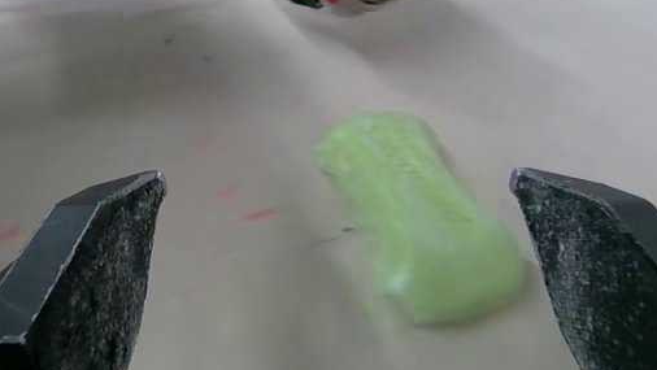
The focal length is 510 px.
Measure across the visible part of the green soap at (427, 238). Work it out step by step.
Real size ≈ 8.5 cm
Opposite edges: (339, 123), (484, 314)
Size in pixels = √((484 - 339)² + (314 - 123)²) = 240 px
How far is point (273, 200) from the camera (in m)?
0.188
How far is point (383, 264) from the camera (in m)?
0.160
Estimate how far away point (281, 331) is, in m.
0.146
